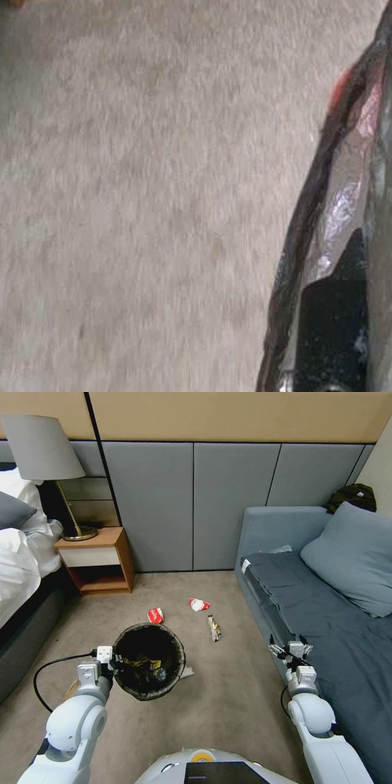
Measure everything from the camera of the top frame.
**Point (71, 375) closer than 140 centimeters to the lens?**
Yes.

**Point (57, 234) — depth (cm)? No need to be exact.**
It's roughly 70 centimeters from the lens.

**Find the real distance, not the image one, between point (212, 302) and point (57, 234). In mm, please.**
Roughly 200 millimeters.

